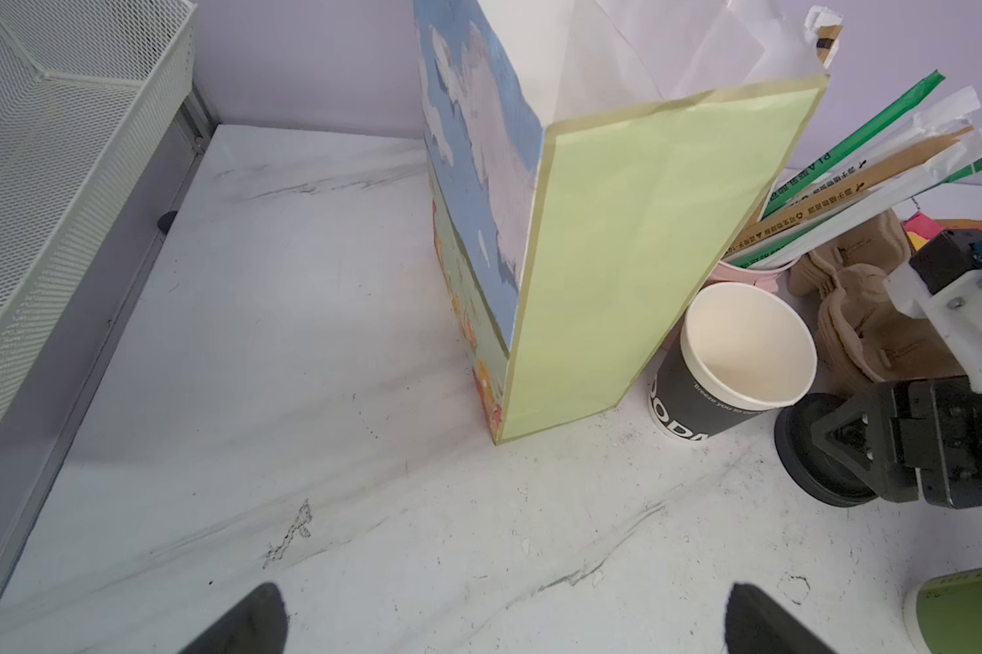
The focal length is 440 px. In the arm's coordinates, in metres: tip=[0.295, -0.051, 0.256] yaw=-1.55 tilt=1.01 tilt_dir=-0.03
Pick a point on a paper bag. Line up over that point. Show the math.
Paper bag: at (611, 131)
Where the gripper would land: (481, 636)
Gap right in the image ≈ 0.031 m
Gap up in the image ≈ 0.120 m
Image right, in the arm's axes = (cos(yaw), sin(yaw)) = (cos(-1.55), sin(-1.55)) = (0.021, -1.000)
Image up, in the arm's axes = (-sin(yaw), cos(yaw)) = (1.000, 0.021)
Move = gap right * image right + gap up * image up = 0.031 * (0.021, -1.000) + 0.120 * (1.000, 0.021) = (0.121, -0.028) m
Target = tip + move = (0.295, -0.051) + (0.121, -0.028) = (0.416, -0.079) m
Distance to move = sqrt(0.121^2 + (-0.028)^2) = 0.124 m
Lined up already (within 0.02 m)? 0.124 >= 0.02, so no
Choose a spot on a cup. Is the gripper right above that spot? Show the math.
Cup: at (741, 365)
Where the gripper would land: (481, 636)
Gap right in the image ≈ 0.191 m
Gap up in the image ≈ 0.163 m
Image right, in the arm's axes = (cos(yaw), sin(yaw)) = (cos(-1.55), sin(-1.55)) = (0.021, -1.000)
Image up, in the arm's axes = (-sin(yaw), cos(yaw)) = (1.000, 0.021)
Move = gap right * image right + gap up * image up = 0.191 * (0.021, -1.000) + 0.163 * (1.000, 0.021) = (0.167, -0.188) m
Target = tip + move = (0.295, -0.051) + (0.167, -0.188) = (0.462, -0.239) m
Distance to move = sqrt(0.167^2 + (-0.188)^2) = 0.251 m
Lined up (within 0.02 m)? 0.251 >= 0.02, so no
